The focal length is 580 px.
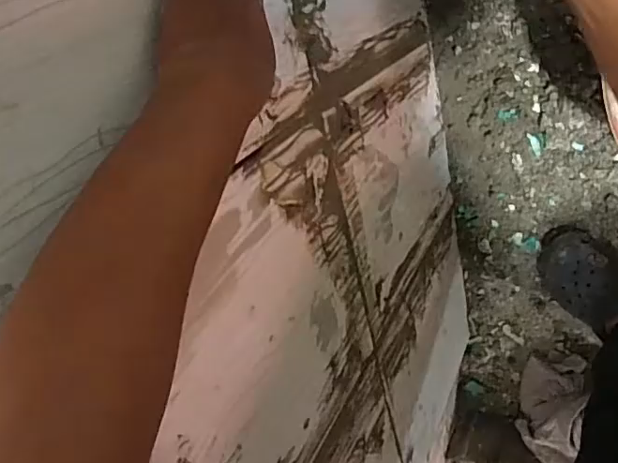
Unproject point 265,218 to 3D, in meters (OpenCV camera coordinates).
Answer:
(-0.030, -0.010, 0.408)

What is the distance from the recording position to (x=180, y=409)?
0.32 meters

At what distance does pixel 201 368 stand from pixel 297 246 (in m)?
0.14

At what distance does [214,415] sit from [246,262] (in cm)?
10.3

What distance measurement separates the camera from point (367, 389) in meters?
0.56

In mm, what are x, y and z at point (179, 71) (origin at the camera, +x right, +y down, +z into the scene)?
(-63, -77, 265)

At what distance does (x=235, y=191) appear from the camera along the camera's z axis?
378 millimetres

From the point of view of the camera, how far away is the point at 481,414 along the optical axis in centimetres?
100.6

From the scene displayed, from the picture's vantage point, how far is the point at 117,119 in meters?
0.28

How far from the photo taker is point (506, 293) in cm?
88.7

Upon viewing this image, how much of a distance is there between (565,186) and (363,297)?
1.285 feet

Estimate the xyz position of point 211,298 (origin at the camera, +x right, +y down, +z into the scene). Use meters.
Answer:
(-0.061, 0.041, 0.355)

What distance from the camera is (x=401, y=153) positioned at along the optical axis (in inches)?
25.74

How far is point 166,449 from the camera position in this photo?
31.0cm

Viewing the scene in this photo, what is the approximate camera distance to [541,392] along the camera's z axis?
87.5 centimetres
